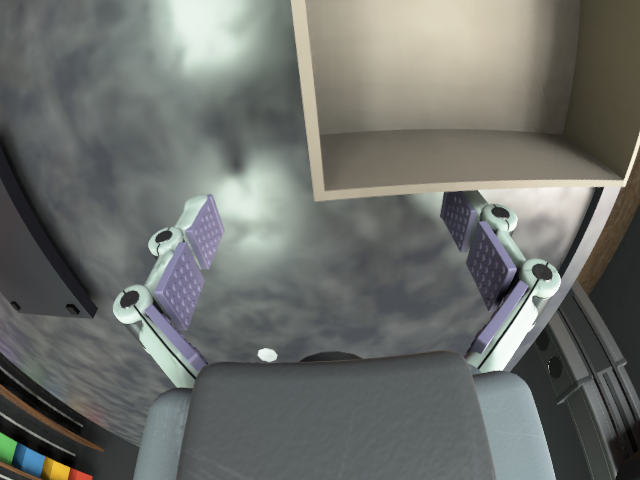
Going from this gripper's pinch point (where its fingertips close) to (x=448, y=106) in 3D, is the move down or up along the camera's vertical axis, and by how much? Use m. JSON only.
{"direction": "up", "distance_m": 0.038}

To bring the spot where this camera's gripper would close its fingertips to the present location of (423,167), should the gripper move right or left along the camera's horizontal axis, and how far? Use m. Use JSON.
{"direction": "right", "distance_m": 0.028}

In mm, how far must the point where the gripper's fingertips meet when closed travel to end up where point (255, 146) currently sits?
51

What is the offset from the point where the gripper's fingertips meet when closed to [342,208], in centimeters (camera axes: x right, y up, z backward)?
(0.8, 0.1, -3.9)

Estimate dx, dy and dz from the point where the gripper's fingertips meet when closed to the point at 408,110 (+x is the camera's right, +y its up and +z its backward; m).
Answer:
(0.031, 0.035, 0.026)

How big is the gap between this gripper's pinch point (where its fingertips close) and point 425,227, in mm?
80

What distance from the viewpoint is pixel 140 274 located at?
0.685 ft

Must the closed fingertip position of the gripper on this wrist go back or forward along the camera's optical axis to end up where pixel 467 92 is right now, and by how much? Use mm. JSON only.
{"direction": "back", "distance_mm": 32}

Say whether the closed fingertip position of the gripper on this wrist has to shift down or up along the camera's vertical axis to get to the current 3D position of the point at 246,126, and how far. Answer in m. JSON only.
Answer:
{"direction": "up", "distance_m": 0.040}

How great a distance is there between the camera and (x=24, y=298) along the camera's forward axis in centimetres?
20.0

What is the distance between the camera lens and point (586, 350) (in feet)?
1.69

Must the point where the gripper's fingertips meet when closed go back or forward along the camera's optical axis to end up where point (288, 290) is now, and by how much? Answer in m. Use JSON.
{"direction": "forward", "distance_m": 0.083}

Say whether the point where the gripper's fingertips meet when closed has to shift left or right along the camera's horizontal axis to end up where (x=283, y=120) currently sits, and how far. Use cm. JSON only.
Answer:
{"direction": "left", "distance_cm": 2.3}

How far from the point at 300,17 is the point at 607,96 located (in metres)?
0.13

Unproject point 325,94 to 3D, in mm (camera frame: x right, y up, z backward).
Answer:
(2, 56, -109)

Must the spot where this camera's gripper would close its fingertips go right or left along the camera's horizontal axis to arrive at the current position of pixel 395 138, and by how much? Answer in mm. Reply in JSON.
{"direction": "right", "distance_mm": 24}

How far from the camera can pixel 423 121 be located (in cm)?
11.6

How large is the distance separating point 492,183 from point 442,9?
69 mm

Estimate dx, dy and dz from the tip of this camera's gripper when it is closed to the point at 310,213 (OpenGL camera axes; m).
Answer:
(-0.010, -0.002, -0.040)
